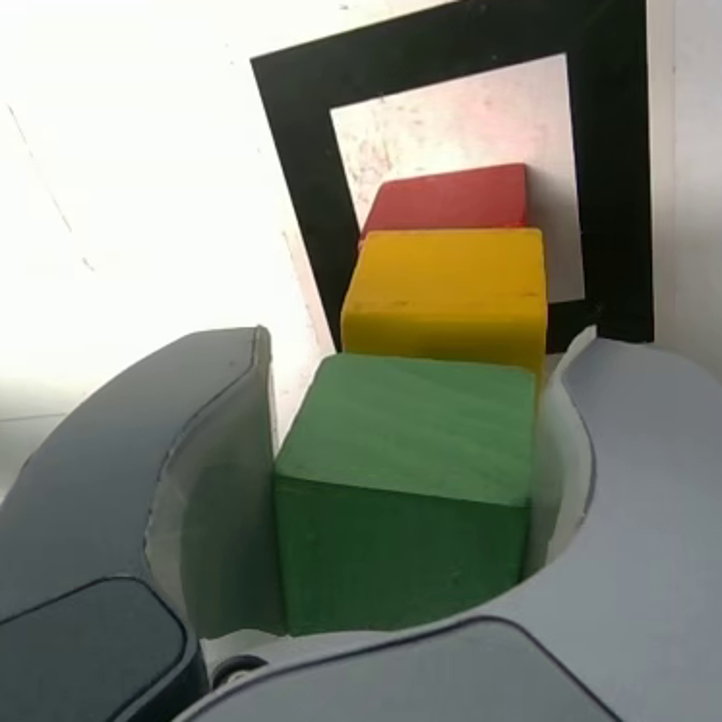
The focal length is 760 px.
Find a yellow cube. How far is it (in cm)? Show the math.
Location: (492, 316)
Endpoints: (353, 278), (547, 305)
Apparent size = sqrt((547 - 353)**2 + (305 - 278)**2) = 196 px
True size ~ 3.9 cm
Depth = focal length * true size / apparent size = 760 * 3.9 / 196 = 15.1 cm
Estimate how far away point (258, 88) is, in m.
0.21
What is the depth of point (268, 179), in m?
0.23
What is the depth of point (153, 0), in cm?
20.3
